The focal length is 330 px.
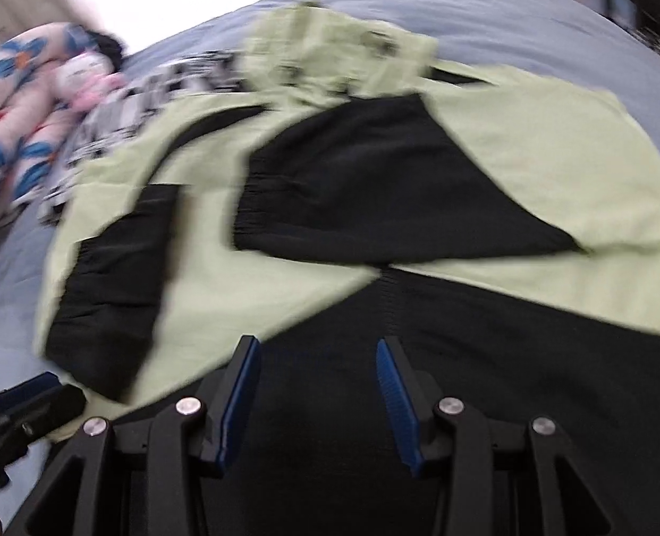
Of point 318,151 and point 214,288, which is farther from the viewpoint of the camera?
point 318,151

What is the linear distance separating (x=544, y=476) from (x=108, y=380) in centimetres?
24.0

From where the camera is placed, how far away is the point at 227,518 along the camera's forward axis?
0.414ft

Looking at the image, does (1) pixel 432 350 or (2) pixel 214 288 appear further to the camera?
(2) pixel 214 288

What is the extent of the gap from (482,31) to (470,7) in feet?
0.461

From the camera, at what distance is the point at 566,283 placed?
0.161 metres

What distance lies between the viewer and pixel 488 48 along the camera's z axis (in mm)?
334

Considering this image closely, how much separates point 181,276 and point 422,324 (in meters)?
0.176

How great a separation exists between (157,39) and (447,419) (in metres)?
1.410

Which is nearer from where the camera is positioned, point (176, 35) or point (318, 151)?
point (318, 151)

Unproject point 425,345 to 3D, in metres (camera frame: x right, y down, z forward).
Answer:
(0.052, 0.042, 0.167)

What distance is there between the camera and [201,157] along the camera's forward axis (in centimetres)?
28.4

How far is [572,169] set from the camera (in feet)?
0.661

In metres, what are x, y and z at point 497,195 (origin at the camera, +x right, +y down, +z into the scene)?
(0.119, -0.050, 0.207)

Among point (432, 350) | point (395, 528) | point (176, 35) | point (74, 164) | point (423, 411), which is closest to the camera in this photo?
point (423, 411)

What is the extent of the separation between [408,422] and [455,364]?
0.302 ft

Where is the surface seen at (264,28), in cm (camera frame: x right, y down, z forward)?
(-9.5, -36.0, 38.8)

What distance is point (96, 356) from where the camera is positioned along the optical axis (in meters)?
0.178

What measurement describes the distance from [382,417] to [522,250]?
131 mm

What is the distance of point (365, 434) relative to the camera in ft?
0.468

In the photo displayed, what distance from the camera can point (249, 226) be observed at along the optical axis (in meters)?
0.241

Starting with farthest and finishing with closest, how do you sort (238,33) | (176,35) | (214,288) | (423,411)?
(176,35) → (238,33) → (214,288) → (423,411)

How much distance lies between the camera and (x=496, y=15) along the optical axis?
39.3cm
